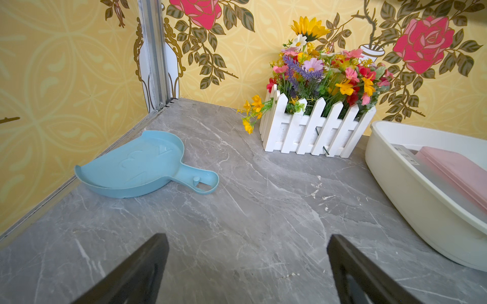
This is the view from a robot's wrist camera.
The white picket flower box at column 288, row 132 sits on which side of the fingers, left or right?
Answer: I'm going with right.
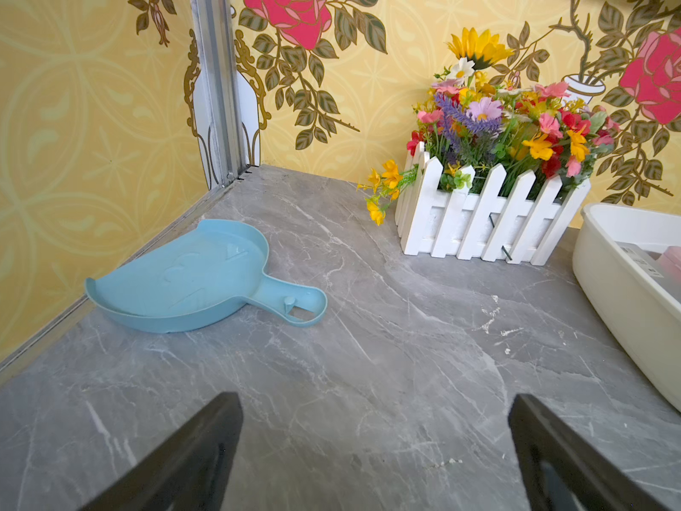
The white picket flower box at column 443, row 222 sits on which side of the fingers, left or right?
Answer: I'm going with right.
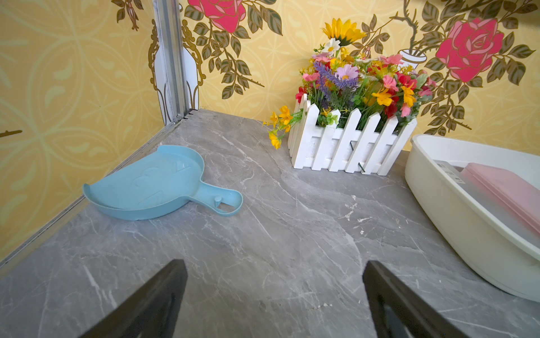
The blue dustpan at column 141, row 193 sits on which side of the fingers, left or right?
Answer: I'm going with left.
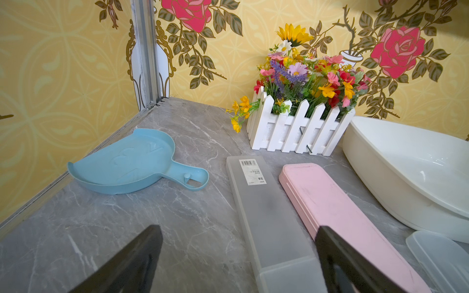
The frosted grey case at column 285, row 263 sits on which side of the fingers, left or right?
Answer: I'm going with right.
